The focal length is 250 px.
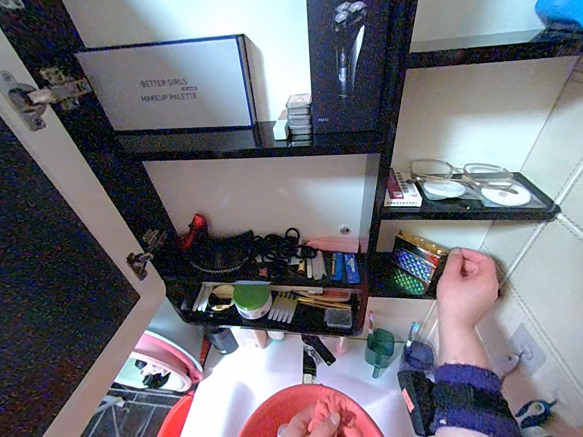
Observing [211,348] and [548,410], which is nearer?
[548,410]

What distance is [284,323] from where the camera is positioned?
613mm

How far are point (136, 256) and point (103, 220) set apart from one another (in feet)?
0.32

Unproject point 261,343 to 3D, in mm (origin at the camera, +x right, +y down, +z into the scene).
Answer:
(-101, 425, 847)

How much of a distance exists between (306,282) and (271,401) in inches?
14.59

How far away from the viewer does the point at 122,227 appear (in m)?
0.44

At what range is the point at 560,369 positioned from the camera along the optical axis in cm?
33.5

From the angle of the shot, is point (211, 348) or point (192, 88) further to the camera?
point (211, 348)

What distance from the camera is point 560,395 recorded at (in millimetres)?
332

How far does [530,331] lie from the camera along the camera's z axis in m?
0.38

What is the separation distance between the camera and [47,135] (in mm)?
320

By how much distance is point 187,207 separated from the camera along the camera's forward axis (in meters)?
0.53

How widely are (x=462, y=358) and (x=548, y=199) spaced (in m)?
0.26

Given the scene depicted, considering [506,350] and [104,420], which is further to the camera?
[104,420]

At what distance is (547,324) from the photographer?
0.36 m

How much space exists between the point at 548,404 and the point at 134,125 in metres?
0.74

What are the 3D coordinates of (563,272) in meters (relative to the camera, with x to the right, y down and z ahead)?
(0.369, 0.073, 0.336)

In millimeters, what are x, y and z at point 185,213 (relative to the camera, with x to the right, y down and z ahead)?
(-230, -10, 539)

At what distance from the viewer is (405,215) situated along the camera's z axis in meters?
0.37

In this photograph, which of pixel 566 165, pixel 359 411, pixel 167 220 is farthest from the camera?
pixel 359 411

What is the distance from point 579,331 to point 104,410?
2277 millimetres

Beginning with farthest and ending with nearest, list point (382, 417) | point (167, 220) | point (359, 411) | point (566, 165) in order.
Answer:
1. point (382, 417)
2. point (359, 411)
3. point (167, 220)
4. point (566, 165)

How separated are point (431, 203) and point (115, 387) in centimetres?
212.3
